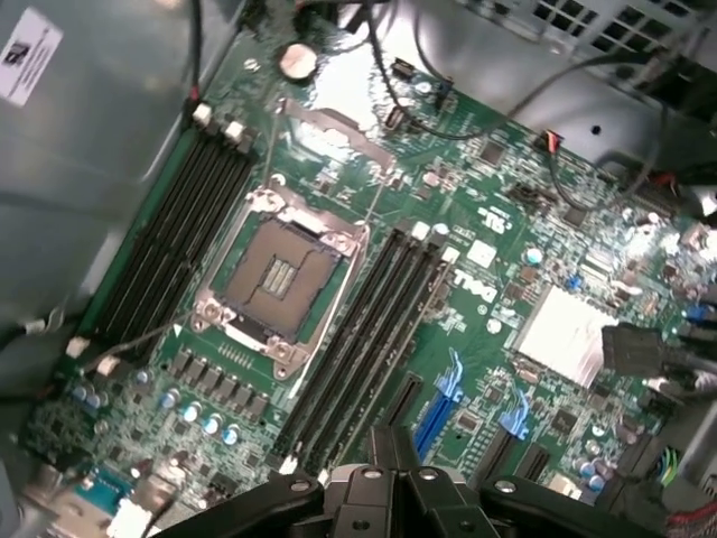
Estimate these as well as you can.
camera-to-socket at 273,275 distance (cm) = 26
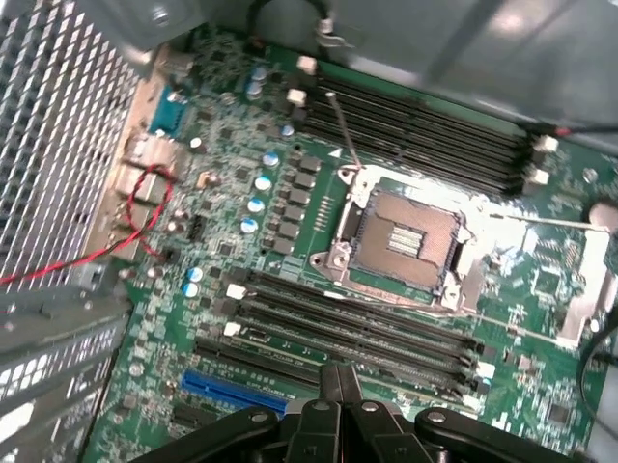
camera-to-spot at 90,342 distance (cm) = 19
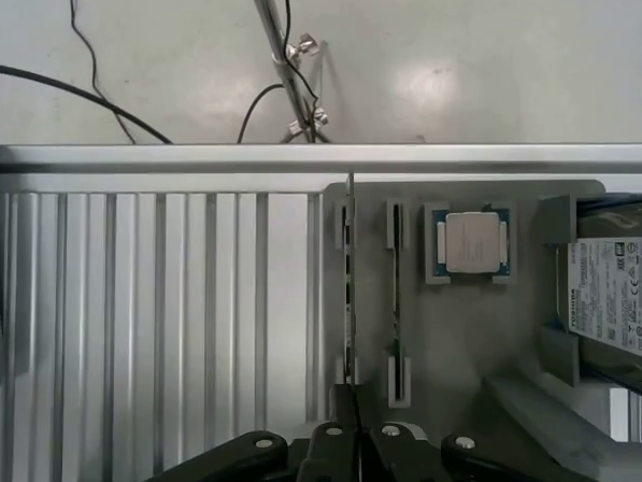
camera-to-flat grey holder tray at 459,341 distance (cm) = 31
